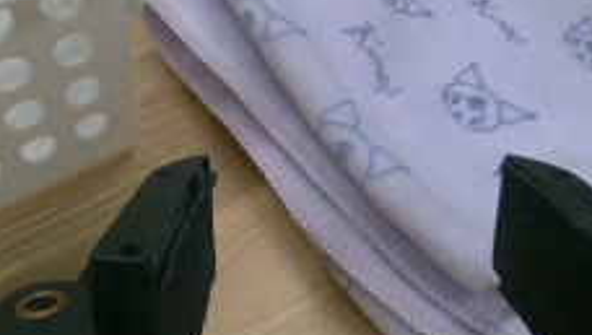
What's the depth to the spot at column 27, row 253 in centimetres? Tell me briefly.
Close to 15.7 centimeters.
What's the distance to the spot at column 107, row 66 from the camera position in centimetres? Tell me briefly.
That's 14.2 centimeters.
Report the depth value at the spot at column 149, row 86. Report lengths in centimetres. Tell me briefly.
The depth is 19.5 centimeters.
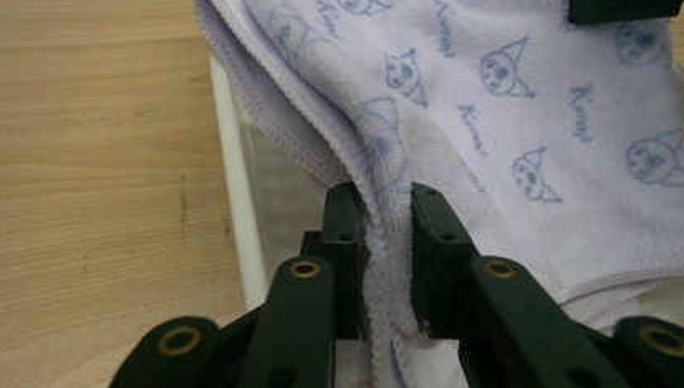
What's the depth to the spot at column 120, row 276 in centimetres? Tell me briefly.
Close to 16.5 centimeters.
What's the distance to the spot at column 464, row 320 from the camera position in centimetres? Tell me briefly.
That's 7.6 centimeters.
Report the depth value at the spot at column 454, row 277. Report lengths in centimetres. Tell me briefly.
The depth is 7.7 centimeters.
